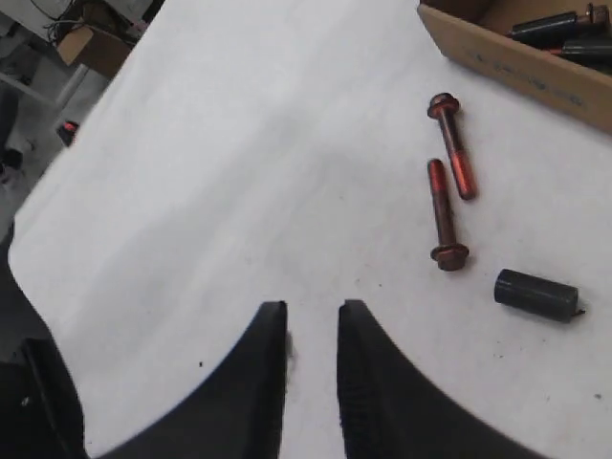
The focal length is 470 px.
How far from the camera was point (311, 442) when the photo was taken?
0.275 metres

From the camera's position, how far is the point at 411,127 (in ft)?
1.053

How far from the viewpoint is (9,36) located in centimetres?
307.4

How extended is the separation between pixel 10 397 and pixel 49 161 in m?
2.384

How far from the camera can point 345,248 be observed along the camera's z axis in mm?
313

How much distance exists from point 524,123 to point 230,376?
251 mm

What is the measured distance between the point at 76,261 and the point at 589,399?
0.471m

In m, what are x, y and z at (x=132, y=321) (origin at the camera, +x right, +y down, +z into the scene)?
(-0.155, 0.098, 0.409)

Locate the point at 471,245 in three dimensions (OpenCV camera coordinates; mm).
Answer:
(91, 21, 265)

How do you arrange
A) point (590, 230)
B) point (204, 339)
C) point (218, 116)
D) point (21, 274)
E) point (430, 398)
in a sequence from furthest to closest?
point (21, 274)
point (218, 116)
point (204, 339)
point (590, 230)
point (430, 398)

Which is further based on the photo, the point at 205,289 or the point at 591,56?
the point at 205,289

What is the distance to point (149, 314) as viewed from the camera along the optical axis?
400mm

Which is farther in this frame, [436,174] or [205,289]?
[205,289]

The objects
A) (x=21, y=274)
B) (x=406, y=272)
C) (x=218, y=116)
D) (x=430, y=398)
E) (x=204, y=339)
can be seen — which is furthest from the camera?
(x=21, y=274)

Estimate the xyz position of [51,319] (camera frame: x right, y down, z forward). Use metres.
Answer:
(-0.265, 0.114, 0.482)

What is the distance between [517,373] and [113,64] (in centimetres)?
240.8

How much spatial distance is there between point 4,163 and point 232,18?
232.8cm

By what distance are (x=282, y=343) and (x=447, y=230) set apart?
7.29 inches

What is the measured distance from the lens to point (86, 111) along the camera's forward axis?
251.3cm

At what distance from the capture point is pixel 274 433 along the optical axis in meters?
0.093

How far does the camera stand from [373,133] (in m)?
0.338

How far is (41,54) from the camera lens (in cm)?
318.6

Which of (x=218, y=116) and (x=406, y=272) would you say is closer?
(x=406, y=272)
